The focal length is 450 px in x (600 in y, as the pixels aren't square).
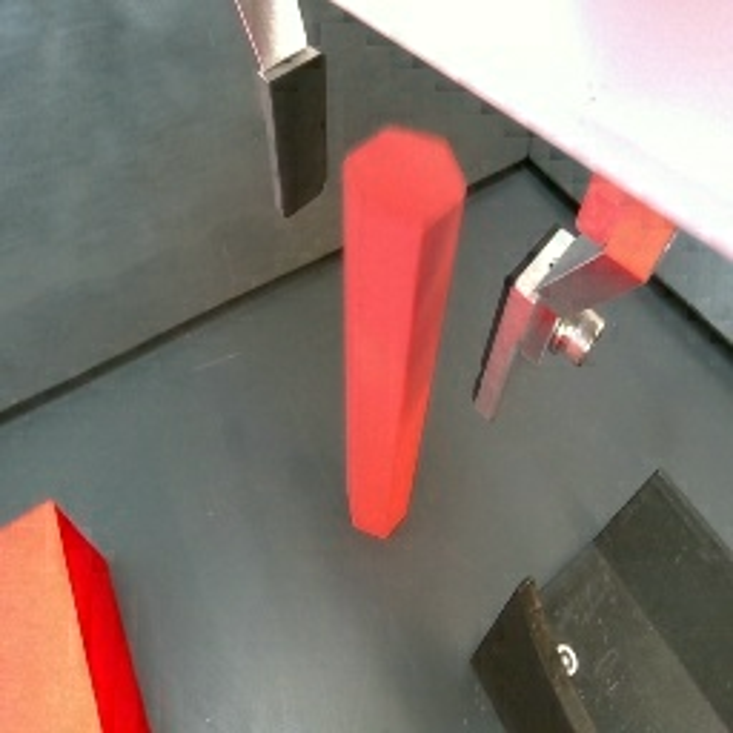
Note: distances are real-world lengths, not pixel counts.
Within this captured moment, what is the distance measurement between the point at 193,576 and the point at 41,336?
143mm

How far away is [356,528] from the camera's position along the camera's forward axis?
231 mm

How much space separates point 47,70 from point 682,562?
0.373 m

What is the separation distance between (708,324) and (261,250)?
293mm

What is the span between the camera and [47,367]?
261 millimetres

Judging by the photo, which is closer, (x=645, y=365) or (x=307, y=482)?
(x=307, y=482)

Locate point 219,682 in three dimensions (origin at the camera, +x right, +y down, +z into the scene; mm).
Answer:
(-62, 104, 197)

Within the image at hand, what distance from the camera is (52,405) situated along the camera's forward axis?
266mm

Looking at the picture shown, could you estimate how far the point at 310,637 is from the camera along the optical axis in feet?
0.676

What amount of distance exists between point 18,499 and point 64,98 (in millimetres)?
169

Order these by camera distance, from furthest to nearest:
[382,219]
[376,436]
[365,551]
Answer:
[365,551]
[376,436]
[382,219]

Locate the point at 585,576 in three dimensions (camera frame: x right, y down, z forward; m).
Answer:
(0.108, 0.074, 0.212)

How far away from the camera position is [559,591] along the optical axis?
20.9 centimetres

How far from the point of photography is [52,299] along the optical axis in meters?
0.259

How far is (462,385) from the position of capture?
274mm

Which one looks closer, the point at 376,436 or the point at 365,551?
the point at 376,436

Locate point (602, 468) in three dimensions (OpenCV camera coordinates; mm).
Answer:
(136, 41, 247)

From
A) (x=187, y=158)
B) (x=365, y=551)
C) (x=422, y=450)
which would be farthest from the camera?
(x=187, y=158)

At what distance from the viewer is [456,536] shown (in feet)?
0.750

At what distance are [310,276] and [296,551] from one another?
150 mm

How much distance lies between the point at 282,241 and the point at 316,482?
5.16 inches

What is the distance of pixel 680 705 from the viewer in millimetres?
187

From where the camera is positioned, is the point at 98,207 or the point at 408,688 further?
the point at 98,207
